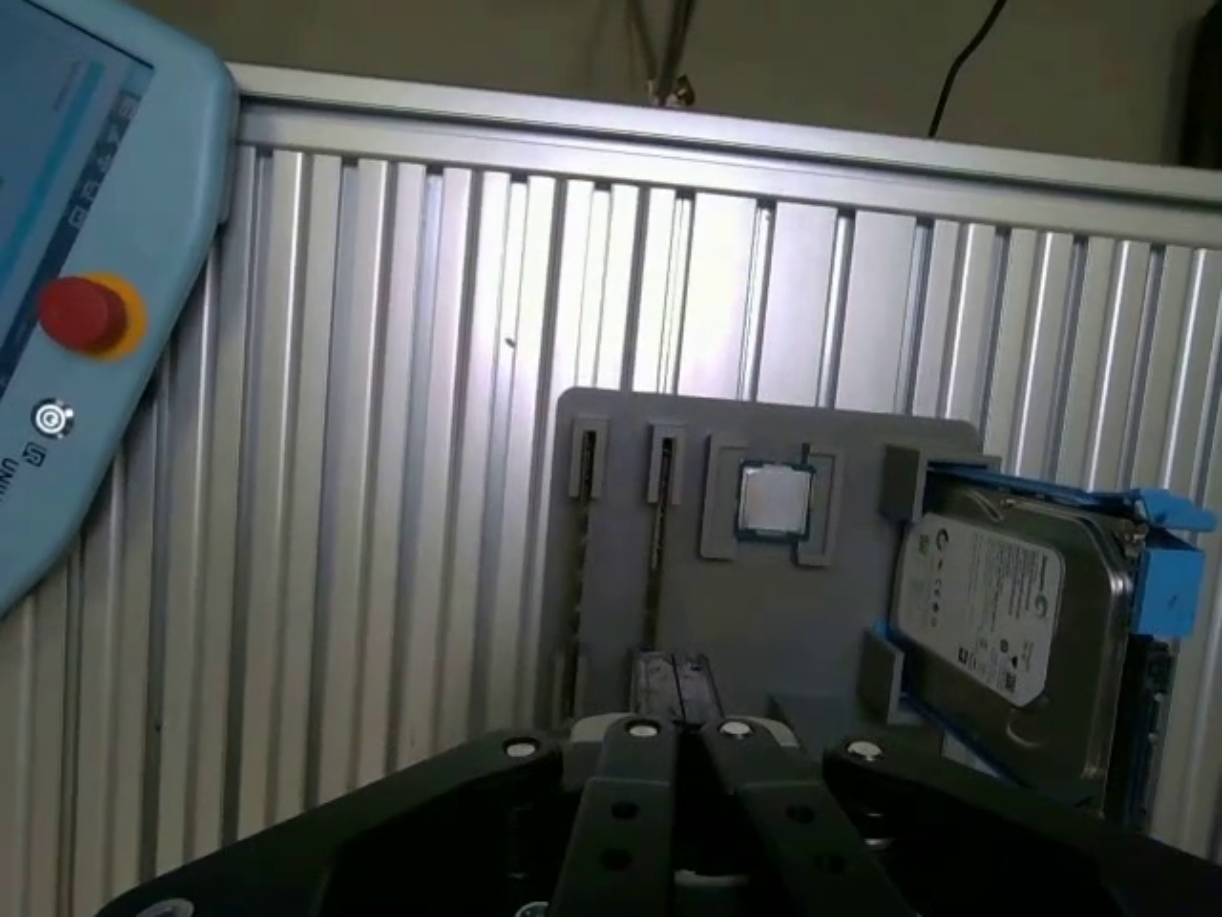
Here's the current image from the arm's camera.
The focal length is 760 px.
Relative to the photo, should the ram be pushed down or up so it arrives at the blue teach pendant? up
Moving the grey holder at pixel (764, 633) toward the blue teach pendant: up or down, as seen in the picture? up
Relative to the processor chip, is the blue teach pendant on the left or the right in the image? left
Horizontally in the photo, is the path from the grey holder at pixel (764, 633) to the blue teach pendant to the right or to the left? left
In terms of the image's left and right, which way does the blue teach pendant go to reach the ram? right
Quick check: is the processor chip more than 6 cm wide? No
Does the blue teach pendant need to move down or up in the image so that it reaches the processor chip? down
